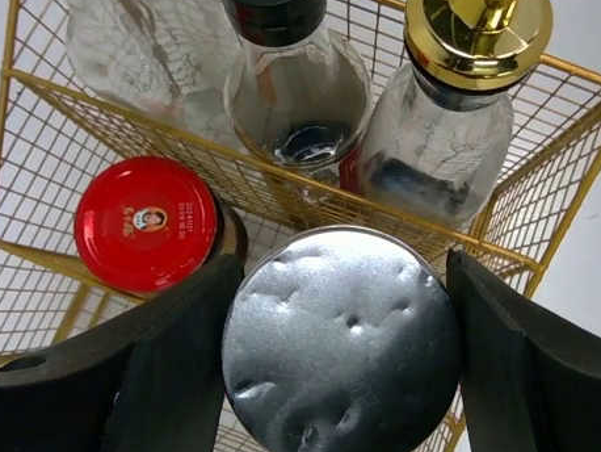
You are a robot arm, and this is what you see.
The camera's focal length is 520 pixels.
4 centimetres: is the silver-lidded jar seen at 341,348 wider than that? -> Yep.
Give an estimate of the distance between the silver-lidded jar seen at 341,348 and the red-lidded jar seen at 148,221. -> About 0.16 metres apart.
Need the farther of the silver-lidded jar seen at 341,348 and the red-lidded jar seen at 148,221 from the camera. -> The red-lidded jar is more distant.
